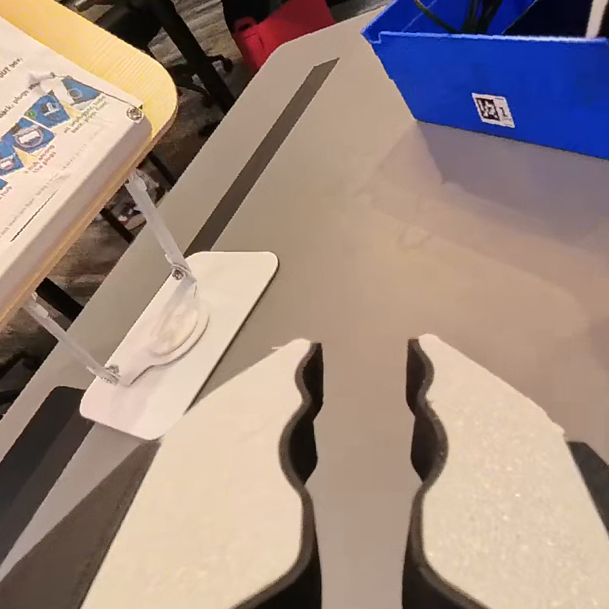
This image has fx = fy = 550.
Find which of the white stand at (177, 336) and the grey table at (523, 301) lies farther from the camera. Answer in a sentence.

My answer is the white stand.

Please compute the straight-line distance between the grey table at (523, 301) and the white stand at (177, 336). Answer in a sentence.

It comes to 0.339m.

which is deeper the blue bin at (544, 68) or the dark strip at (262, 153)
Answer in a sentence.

The dark strip, it's more distant.

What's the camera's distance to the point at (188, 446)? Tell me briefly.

Roughly 0.092m from the viewpoint.

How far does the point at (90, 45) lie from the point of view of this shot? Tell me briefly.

0.543m.

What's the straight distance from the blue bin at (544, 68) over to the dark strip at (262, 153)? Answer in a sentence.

It comes to 0.435m.

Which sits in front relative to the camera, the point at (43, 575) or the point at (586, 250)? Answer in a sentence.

That would be the point at (43, 575).

